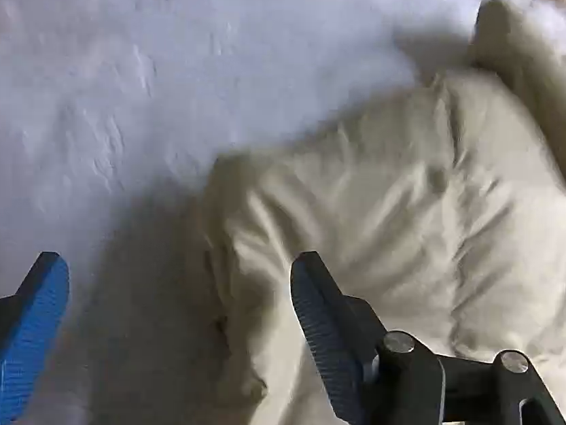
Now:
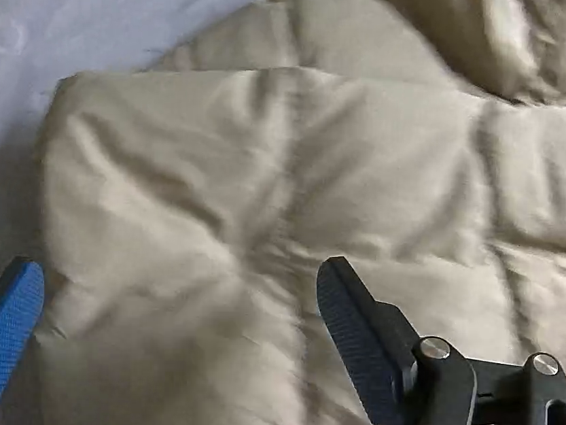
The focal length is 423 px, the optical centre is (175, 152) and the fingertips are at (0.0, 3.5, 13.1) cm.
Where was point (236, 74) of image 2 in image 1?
[412, 172]
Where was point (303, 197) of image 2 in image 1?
[466, 298]
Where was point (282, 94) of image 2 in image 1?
[452, 196]
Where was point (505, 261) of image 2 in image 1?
out of view
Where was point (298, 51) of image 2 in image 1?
[456, 151]
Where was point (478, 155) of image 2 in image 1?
out of view
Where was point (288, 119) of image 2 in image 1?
[457, 221]
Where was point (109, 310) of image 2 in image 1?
[288, 412]
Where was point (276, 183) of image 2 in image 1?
[446, 284]
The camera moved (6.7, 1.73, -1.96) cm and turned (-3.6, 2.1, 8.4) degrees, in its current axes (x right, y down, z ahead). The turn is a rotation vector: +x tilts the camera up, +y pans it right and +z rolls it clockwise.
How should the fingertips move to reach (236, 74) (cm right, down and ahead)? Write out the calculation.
Match in image 1: (412, 172)
Lens distortion: too large to triangulate
Depth ≈ 18.3 cm
Right of the camera = (x - centre x) * depth / focal length = (236 - 175) * 18.3 / 423 = 2.6 cm
Down from the camera = (y - centre y) * depth / focal length = (74 - 152) * 18.3 / 423 = -3.4 cm
From the fingertips = (right, down, depth) - fingertips = (2.6, -3.4, 18.3) - (0.0, 3.5, 13.1) = (2.6, -6.9, 5.2) cm
Between the fingers? no
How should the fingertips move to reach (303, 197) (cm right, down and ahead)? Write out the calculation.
Match in image 1: (466, 298)
Lens distortion: too large to triangulate
Depth ≈ 15.9 cm
Right of the camera ≈ 5.0 cm
Down from the camera ≈ 1.8 cm
From the fingertips = (right, down, depth) - fingertips = (5.0, 1.8, 15.9) - (0.0, 3.5, 13.1) = (5.0, -1.7, 2.8) cm
Between the fingers? no
